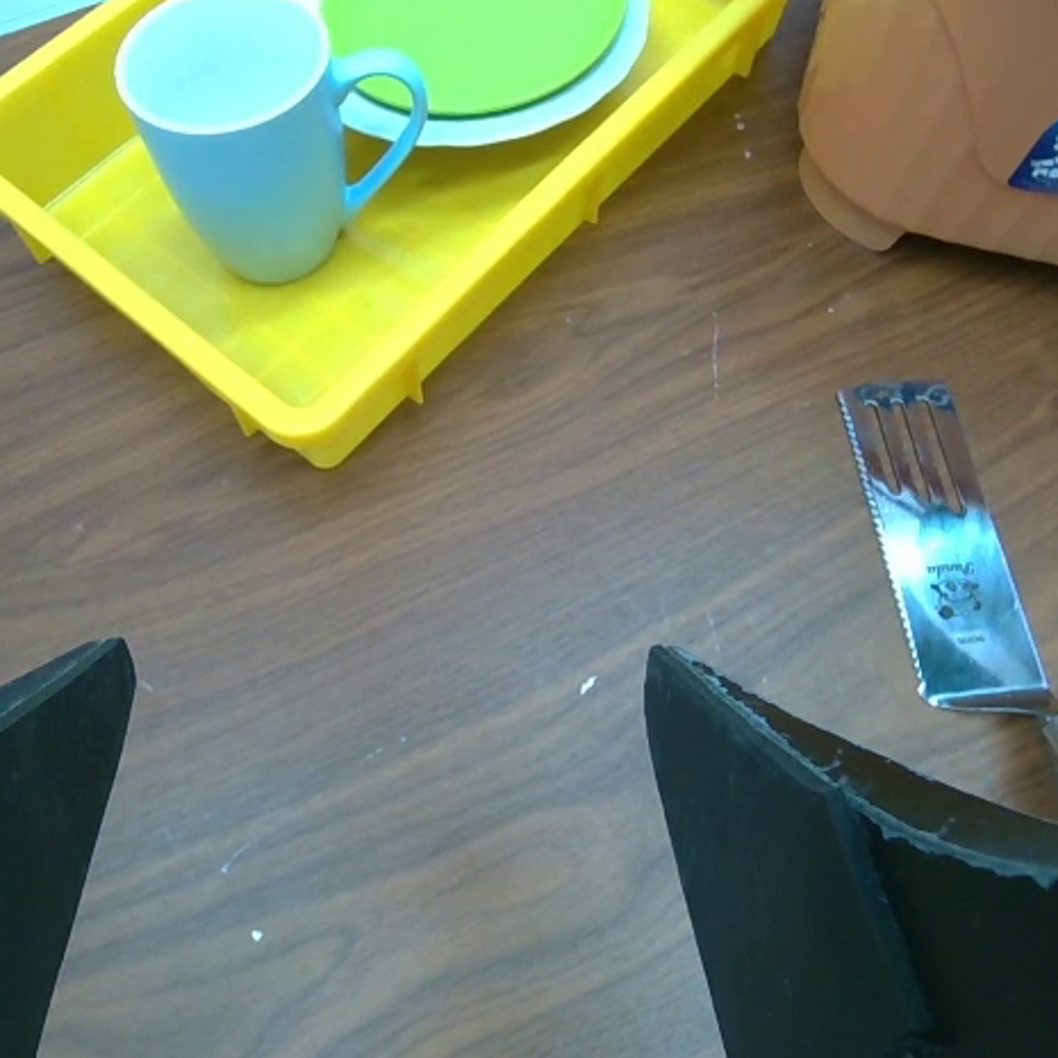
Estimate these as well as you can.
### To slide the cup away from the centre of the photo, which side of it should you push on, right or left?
right

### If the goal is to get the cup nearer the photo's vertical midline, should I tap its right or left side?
left

